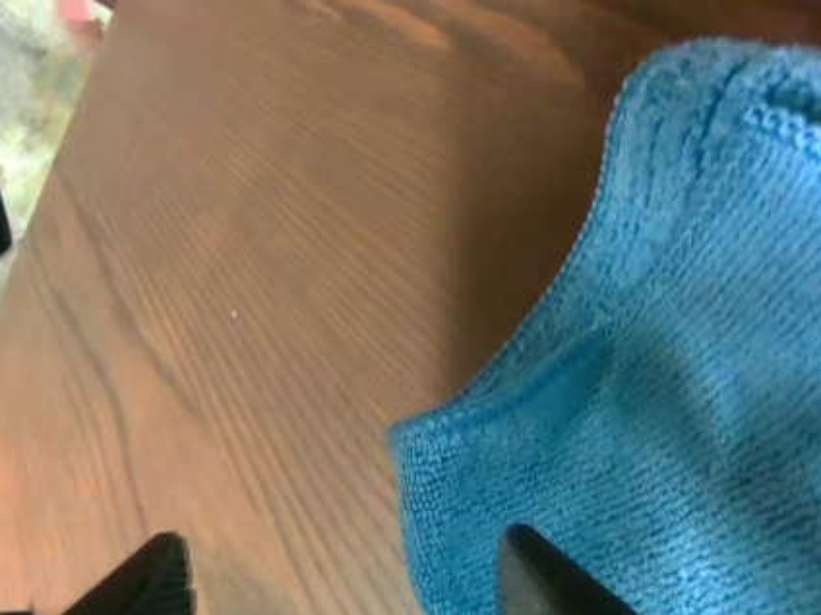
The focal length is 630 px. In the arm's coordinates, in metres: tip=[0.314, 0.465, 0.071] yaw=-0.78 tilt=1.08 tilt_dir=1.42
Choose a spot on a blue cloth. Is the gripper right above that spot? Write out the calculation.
Blue cloth: at (705, 418)
Spot straight below the gripper: (587, 579)
Gap right in the picture ≈ 0.036 m
Gap up in the picture ≈ 0.030 m
Picture right, in the arm's axes = (cos(yaw), sin(yaw)) = (cos(-0.78), sin(-0.78)) = (0.711, -0.703)
Picture up, in the arm's axes = (-sin(yaw), cos(yaw)) = (0.703, 0.711)
Move = gap right × picture right + gap up × picture up = 0.036 × (0.711, -0.703) + 0.030 × (0.703, 0.711) = (0.047, -0.004) m
Target = tip + move = (0.314, 0.465) + (0.047, -0.004) = (0.361, 0.461) m
Distance to move = √(0.047² + (-0.004)²) = 0.047 m
Lined up (within 0.02 m)? 0.047 ≥ 0.02, so no
